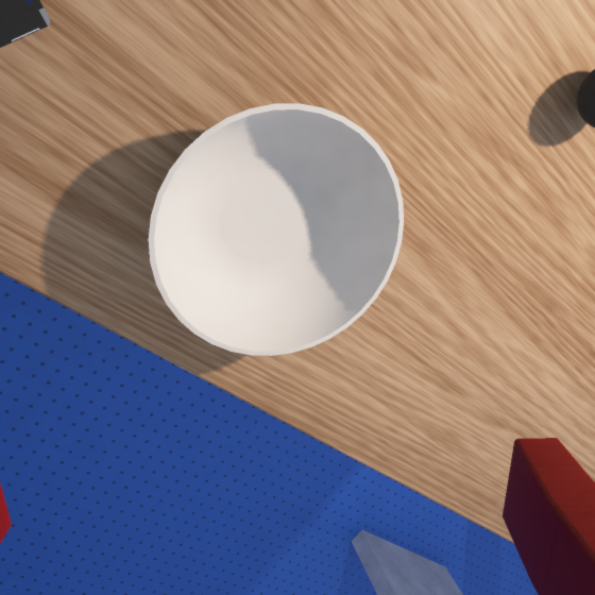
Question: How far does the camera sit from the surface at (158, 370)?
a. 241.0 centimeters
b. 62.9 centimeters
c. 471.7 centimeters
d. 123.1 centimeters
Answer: d.

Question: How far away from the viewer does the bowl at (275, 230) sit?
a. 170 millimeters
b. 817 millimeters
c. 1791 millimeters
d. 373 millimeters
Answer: d.

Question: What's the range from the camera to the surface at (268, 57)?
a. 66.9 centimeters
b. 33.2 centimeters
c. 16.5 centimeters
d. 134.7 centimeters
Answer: b.

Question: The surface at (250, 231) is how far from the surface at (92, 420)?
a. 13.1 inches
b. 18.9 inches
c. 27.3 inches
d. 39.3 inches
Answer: d.

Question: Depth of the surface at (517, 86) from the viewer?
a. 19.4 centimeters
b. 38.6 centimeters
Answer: b.

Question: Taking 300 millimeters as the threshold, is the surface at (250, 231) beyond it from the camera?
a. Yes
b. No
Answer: a.

